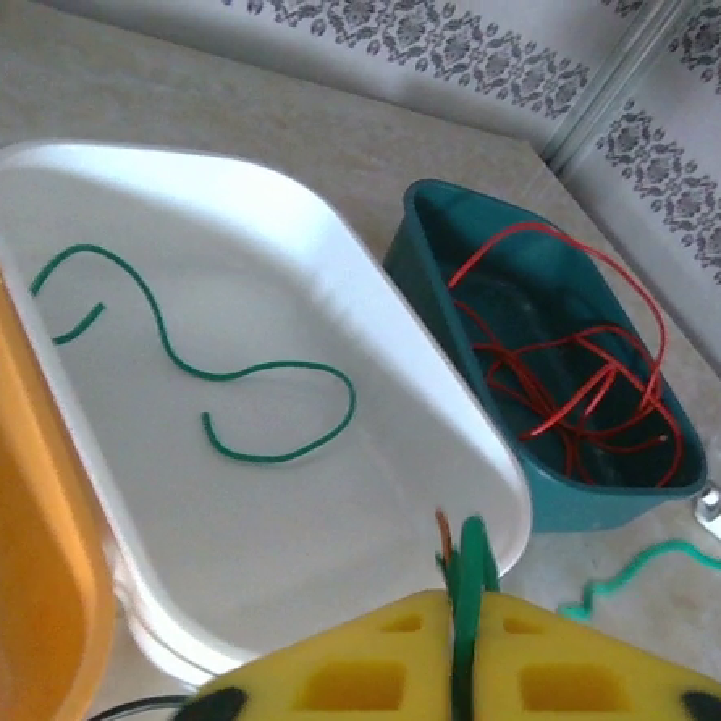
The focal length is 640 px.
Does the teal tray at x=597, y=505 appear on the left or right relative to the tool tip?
right
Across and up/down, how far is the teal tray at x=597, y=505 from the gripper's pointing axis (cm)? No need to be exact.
7cm to the right, 11cm down
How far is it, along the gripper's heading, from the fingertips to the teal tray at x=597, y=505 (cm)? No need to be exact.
~19cm
